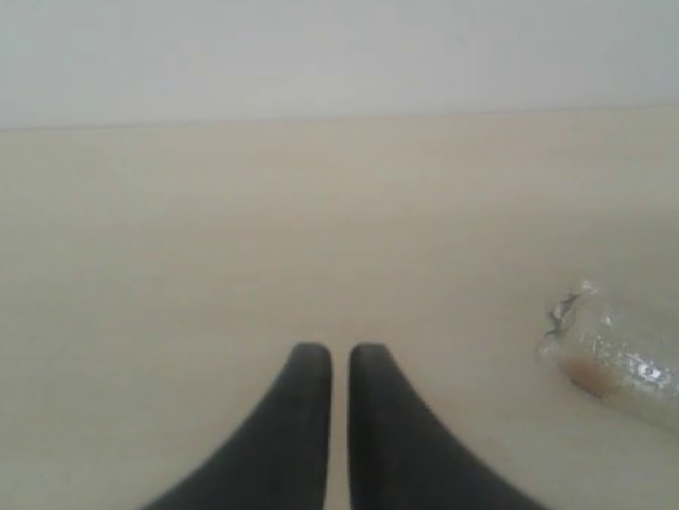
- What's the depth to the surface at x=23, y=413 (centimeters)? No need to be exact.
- 38 cm
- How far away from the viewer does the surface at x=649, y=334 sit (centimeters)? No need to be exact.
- 41 cm
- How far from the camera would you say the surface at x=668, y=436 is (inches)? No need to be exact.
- 14 in
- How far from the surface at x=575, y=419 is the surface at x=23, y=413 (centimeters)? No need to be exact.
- 28 cm
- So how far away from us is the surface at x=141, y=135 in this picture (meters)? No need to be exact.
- 0.66 m
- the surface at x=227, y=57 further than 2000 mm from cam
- No
